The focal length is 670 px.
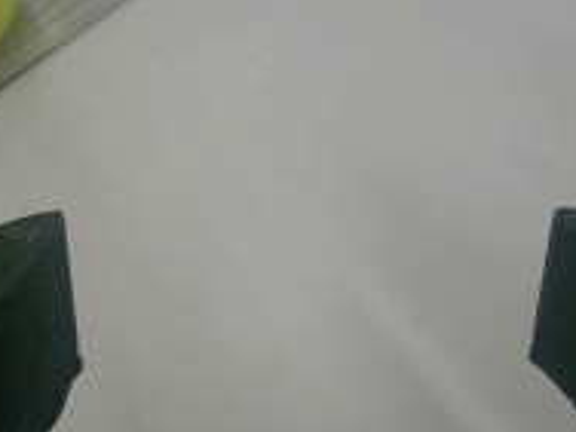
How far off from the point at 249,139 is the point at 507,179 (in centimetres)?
8.6

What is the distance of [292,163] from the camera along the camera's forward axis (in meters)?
0.22

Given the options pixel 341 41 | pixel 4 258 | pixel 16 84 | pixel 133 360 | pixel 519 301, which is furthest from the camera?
pixel 16 84

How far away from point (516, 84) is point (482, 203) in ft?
0.15

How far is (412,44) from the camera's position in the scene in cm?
23.6

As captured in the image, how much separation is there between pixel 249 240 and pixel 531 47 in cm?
11.0

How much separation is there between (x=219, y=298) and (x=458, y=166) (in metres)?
0.08

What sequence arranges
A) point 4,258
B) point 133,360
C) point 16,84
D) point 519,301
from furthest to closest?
point 16,84 > point 133,360 > point 519,301 > point 4,258

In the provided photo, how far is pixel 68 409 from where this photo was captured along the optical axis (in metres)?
0.20

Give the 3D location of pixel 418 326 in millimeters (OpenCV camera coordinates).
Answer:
(36, 31, 185)

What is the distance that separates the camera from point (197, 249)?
216 mm

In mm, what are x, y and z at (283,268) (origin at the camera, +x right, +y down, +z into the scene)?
(-2, 16, 205)

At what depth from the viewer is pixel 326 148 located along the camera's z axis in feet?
0.73

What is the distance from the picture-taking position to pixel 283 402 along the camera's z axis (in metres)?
0.18

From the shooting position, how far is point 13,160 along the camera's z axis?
259mm

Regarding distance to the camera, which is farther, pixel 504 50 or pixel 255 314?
pixel 504 50

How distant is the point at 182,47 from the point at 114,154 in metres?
0.05

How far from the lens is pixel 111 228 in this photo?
230 mm

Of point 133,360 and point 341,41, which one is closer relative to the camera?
point 133,360

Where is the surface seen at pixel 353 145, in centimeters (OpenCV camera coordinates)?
(2.1, -2.3, 22.1)

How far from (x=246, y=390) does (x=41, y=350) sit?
10.7cm

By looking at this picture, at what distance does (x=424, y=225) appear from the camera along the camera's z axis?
0.20 metres

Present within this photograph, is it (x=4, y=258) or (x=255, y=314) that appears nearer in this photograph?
(x=4, y=258)
